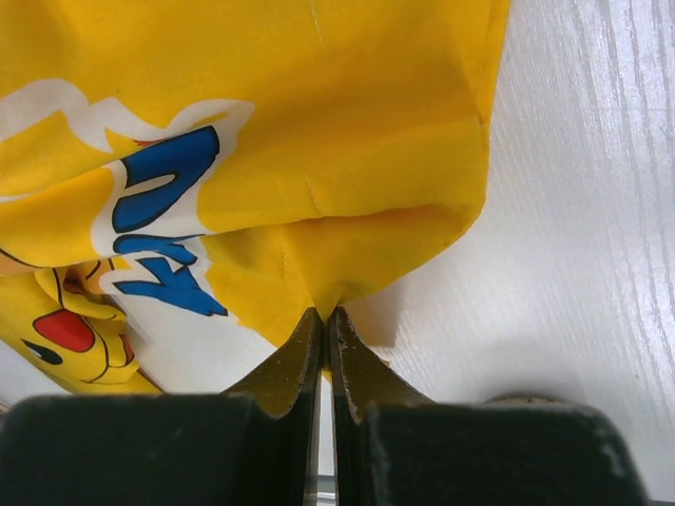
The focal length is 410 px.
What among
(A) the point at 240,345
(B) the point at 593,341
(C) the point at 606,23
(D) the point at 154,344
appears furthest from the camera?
(D) the point at 154,344

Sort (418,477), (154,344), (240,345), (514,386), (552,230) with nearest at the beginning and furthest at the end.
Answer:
(418,477), (552,230), (514,386), (240,345), (154,344)

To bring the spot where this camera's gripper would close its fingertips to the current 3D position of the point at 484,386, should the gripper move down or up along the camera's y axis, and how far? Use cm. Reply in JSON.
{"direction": "down", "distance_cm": 4.7}

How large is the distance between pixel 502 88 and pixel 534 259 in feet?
0.219

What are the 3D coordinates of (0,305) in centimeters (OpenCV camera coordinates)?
(-19.3, 2.8, 23.4)

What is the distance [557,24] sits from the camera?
11.1 cm

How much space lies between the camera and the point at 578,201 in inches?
5.45

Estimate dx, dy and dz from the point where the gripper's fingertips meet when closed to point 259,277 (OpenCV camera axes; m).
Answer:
(-0.030, -0.011, 0.033)

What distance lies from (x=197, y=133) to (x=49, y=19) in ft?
0.199

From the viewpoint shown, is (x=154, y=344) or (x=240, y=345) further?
(x=154, y=344)

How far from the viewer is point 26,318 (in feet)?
0.784

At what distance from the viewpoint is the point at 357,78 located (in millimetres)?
130

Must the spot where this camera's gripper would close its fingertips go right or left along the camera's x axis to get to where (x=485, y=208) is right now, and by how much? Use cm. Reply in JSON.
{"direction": "right", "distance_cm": 5.8}

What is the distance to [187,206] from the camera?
153mm

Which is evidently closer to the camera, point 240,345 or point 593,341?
point 593,341

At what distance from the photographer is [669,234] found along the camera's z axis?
13.7 centimetres

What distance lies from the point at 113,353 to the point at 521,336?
24.3 centimetres

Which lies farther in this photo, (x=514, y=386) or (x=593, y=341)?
(x=514, y=386)

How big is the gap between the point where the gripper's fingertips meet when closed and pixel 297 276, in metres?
0.022

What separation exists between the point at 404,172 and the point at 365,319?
0.094 metres

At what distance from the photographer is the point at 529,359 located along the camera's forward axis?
19.1 cm

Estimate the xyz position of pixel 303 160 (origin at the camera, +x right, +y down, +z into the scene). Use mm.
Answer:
(-11, -32, 136)

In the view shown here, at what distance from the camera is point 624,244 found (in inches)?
5.63

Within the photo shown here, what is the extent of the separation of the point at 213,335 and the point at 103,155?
0.425 feet

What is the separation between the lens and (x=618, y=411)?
19.6 centimetres

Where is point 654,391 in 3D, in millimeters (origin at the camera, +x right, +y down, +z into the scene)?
(141, 60, 182)
